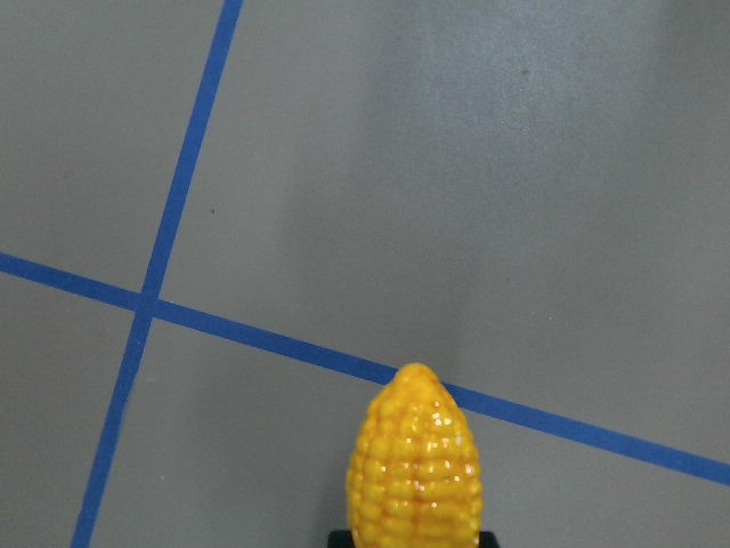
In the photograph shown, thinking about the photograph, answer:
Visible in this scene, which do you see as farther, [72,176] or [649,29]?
[72,176]

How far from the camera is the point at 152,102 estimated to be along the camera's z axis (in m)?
0.279

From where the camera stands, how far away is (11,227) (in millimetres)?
286

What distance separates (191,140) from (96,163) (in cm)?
5.3

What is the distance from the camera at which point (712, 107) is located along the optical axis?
25.6 cm

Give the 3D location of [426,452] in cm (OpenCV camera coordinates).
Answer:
(1.7, 5.0, 14.5)

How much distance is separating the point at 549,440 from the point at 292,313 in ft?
0.472

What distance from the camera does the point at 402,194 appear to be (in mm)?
268

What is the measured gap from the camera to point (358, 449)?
0.513 feet

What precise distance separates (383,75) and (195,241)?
0.426ft

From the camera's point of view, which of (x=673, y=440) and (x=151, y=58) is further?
(x=151, y=58)

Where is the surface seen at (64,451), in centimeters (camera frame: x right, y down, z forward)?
(-16.2, 9.7, 28.3)

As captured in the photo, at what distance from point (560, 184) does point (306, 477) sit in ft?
0.646

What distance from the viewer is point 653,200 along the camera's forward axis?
0.258 m

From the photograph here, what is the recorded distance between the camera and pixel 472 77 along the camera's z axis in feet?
0.870

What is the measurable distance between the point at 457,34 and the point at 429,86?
29mm

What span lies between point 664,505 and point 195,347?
248mm

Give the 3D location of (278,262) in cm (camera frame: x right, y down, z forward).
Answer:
(-4.5, -0.5, 27.3)

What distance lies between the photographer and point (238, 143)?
0.903 feet

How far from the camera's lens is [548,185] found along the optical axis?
262 millimetres

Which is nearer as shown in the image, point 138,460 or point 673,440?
point 673,440
